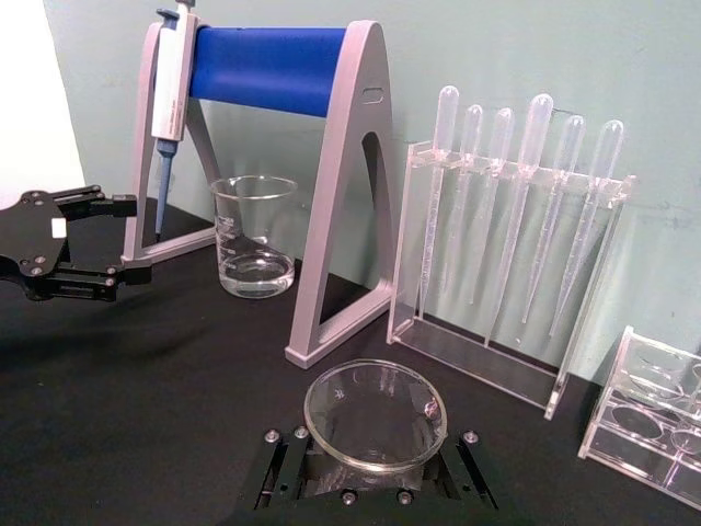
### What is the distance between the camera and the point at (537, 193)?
about 353 millimetres

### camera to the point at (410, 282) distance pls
about 405 millimetres

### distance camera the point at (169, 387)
about 345 millimetres

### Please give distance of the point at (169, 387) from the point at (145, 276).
about 99 millimetres

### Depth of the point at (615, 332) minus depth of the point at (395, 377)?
about 198 millimetres

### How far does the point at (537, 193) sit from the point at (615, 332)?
about 132 millimetres

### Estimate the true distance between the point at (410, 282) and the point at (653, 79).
about 235 millimetres

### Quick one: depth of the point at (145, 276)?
about 305 millimetres

